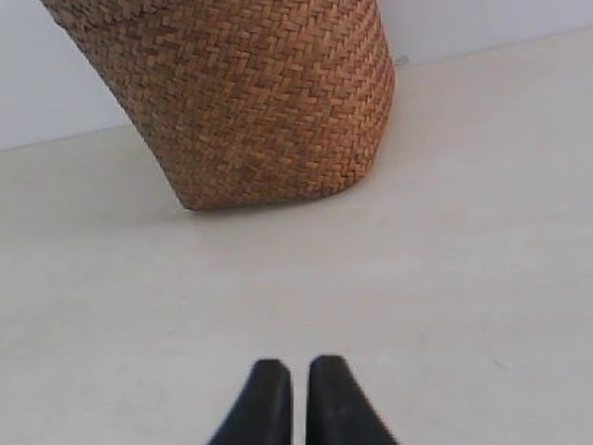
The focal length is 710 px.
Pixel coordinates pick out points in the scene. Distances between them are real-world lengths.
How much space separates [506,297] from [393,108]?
26.9cm

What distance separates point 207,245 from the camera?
55.1 centimetres

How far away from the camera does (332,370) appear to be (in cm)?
10.9

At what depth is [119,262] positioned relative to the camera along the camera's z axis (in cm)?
58.0

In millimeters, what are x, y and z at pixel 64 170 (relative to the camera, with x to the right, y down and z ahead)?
(-255, -57, 792)

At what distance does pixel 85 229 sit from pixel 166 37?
0.268m

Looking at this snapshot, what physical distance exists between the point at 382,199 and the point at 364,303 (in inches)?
4.17

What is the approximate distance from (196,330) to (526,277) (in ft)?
0.688

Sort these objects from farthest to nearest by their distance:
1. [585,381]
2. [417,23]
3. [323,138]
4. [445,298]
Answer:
[417,23]
[323,138]
[445,298]
[585,381]

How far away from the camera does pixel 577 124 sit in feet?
1.628

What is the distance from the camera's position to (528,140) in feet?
1.649

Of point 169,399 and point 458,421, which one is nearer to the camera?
point 458,421

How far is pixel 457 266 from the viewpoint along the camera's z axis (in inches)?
16.74

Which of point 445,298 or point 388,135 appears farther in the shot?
point 388,135

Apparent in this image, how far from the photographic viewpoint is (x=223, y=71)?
0.459 m

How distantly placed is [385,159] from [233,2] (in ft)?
0.607

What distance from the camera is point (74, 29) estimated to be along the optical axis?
47.6 cm

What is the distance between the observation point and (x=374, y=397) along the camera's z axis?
36.8 centimetres

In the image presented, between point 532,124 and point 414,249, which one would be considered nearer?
point 414,249

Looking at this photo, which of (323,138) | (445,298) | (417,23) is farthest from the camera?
(417,23)

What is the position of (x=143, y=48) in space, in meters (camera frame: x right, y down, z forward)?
(-0.097, -0.110, 0.456)

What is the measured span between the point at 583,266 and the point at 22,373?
375 millimetres

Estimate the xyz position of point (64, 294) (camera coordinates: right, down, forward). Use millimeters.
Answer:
(-184, 57, 572)
